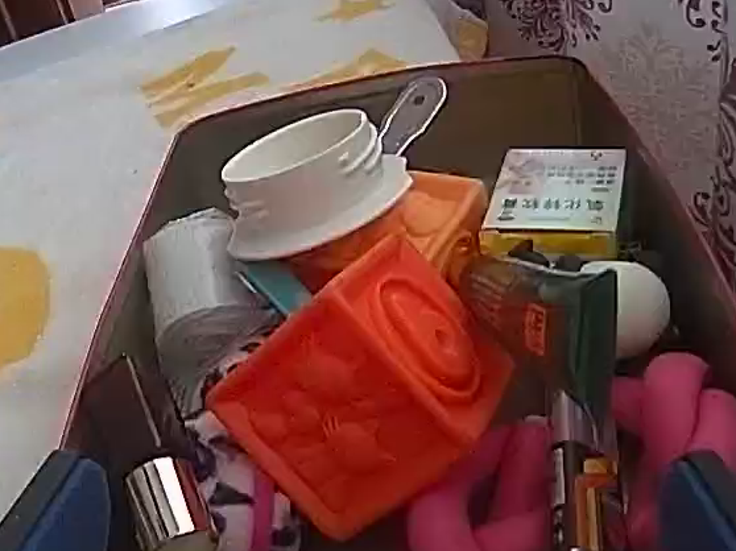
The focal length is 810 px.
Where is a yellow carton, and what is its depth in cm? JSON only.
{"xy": [555, 195], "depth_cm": 26.6}
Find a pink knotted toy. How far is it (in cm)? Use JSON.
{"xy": [490, 531], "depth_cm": 19.1}
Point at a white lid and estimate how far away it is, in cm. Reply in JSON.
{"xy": [311, 189], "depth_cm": 23.6}
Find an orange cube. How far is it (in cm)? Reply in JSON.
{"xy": [371, 386], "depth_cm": 19.3}
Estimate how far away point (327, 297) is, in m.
0.185
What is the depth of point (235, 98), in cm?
49.9
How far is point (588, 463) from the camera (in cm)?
19.0
